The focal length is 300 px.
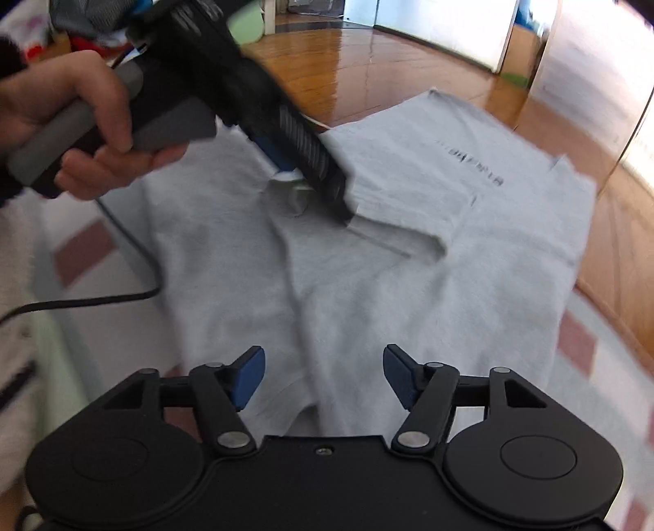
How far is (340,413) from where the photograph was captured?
16.5 cm

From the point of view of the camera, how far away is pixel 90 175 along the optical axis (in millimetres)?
113

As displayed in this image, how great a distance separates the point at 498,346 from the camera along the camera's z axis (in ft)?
0.658

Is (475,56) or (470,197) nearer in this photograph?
(470,197)

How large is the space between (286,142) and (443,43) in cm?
147.8

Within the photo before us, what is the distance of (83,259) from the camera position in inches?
9.28

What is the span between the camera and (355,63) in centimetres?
64.5

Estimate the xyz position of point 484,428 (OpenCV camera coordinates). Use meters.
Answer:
(0.037, 0.033, 0.056)

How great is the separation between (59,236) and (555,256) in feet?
1.851

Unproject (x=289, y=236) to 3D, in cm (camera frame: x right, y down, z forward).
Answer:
(-2.3, -3.6, 23.2)

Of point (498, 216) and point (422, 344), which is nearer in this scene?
point (422, 344)

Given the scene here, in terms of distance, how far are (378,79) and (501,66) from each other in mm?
880

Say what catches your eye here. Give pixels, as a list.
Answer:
- black cable (82, 302)

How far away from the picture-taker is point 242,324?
0.642ft

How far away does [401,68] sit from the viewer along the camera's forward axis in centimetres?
67.2

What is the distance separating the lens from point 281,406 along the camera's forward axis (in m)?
0.167

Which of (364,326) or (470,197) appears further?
(470,197)

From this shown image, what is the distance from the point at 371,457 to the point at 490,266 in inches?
9.76
